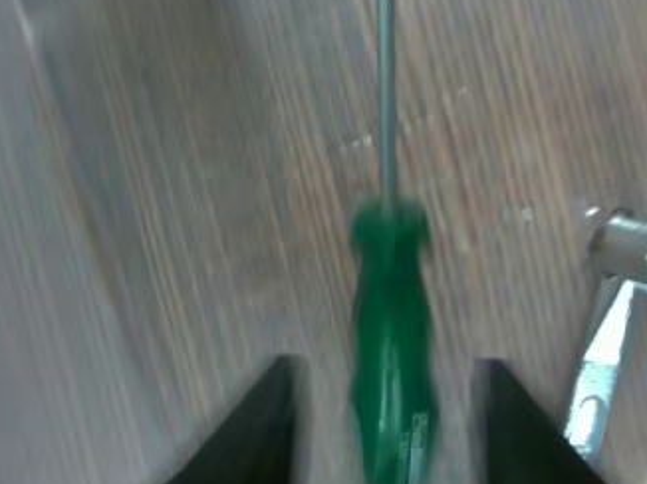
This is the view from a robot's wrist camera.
Is the green screwdriver beyond where the jaws end up after a 37 millimeters advance along their pointing direction? Yes or no? -> yes
